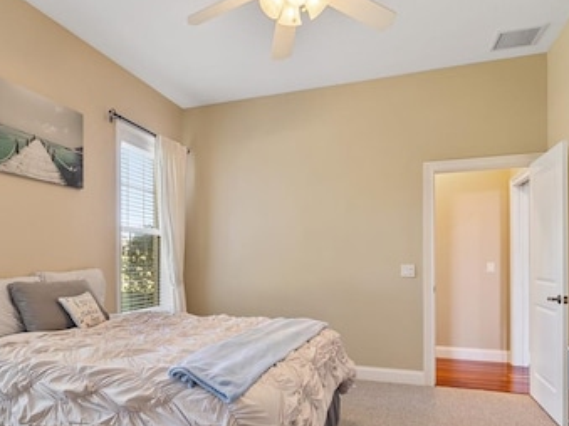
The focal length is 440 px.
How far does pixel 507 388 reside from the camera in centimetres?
410

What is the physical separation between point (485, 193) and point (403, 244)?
1.70m

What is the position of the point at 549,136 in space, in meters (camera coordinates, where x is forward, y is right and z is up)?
(4.11, 2.22, 0.61)

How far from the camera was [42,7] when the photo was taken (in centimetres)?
311

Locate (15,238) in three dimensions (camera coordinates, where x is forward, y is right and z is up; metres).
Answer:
(2.75, -1.78, -0.18)

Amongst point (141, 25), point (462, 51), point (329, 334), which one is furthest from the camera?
point (462, 51)

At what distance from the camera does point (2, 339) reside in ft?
6.67

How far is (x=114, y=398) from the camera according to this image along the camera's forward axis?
1.61m

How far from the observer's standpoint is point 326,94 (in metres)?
4.71

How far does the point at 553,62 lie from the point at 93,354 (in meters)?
4.20

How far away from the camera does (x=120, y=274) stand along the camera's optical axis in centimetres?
378

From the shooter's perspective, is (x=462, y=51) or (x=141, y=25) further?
(x=462, y=51)

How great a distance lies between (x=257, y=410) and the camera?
58.6 inches

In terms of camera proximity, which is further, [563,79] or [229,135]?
[229,135]

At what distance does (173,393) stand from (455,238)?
4.66 meters

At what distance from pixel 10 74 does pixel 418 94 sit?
3451mm

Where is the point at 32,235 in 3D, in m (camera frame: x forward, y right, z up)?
(2.89, -1.75, -0.16)

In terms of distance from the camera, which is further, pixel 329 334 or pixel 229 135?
pixel 229 135

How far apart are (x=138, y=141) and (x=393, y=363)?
325 cm

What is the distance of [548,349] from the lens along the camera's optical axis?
345 cm

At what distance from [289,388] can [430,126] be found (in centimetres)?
333

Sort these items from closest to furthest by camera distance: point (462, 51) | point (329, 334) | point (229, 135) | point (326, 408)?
point (326, 408) → point (329, 334) → point (462, 51) → point (229, 135)

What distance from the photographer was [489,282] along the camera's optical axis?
17.5 feet
